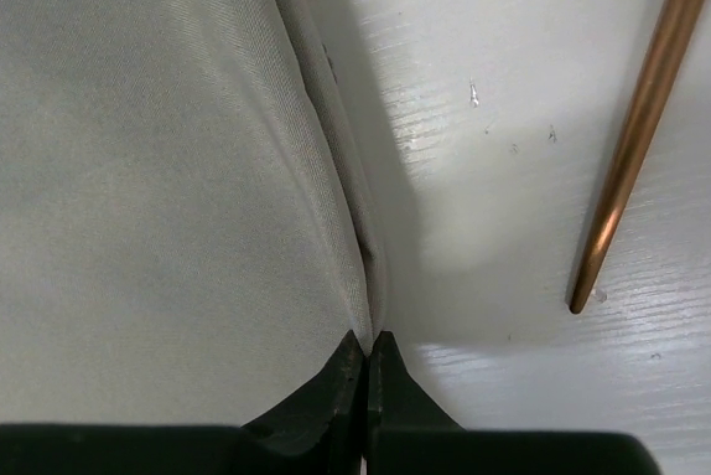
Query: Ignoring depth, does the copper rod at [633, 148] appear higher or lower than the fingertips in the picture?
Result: The copper rod at [633, 148] is higher in the picture.
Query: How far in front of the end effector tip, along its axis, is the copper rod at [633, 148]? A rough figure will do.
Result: It's 2 centimetres.
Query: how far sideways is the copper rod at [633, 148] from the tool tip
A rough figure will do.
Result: Just about 6 centimetres right.
